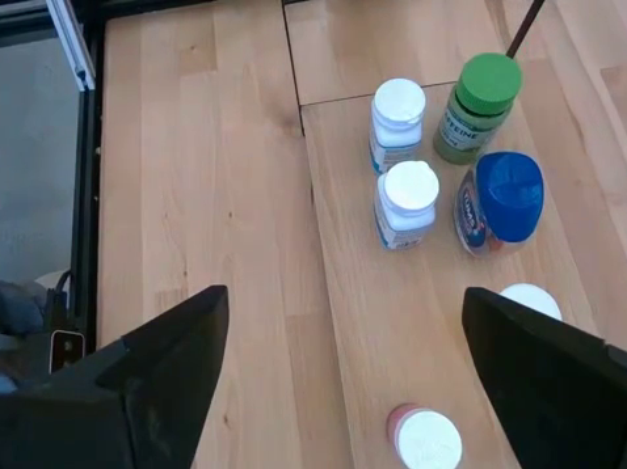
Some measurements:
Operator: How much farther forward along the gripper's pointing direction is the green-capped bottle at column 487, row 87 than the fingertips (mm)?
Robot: 237
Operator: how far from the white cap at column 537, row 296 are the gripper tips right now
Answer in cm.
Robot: 23.8
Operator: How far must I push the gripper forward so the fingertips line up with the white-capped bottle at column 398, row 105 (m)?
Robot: 0.248
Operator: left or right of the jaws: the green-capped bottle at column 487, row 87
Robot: right
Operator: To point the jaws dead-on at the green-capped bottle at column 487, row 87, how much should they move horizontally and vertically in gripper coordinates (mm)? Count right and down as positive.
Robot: [125, -48]
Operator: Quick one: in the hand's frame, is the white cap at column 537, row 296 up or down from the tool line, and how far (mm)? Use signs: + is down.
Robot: 87
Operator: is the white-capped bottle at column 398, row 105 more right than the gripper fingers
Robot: Yep
